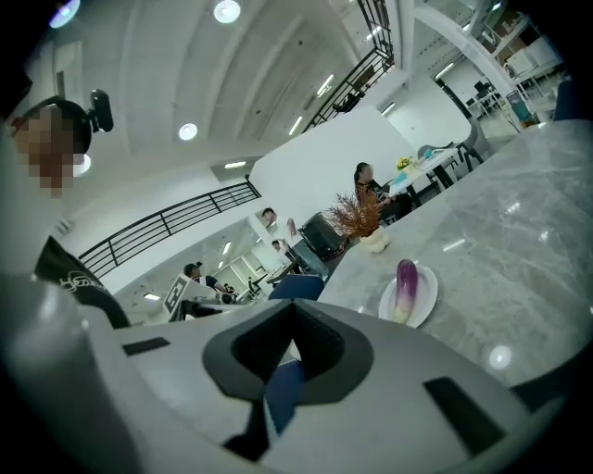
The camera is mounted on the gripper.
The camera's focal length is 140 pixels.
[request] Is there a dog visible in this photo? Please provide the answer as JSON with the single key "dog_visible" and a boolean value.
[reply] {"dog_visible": false}
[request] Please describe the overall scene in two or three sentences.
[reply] The photo shows a tilted, wide-angle view of a bright indoor space with white walls, ceiling lights and black railings. In the foreground, a grey and black gripper is beside a marbled grey table holding a purple and white eggplant on a white plate, with a dried reddish-brown plant in a pale pot nearby. Several people are visible in the background, including one seated near a white table.
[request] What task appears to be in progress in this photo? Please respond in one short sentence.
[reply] A gripper appears to be handling or preparing to handle the item on the tabletop.
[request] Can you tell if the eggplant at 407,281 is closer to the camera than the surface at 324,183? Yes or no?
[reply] Yes
